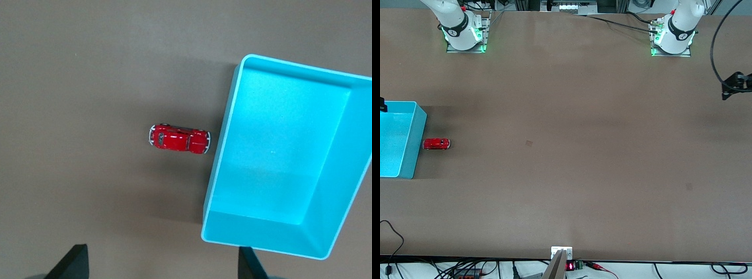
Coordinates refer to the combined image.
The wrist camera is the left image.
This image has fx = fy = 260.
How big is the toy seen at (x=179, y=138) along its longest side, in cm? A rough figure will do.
About 12 cm
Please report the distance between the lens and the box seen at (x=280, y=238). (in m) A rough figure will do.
About 0.51 m
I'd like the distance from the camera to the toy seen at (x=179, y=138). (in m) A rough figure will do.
About 0.46 m
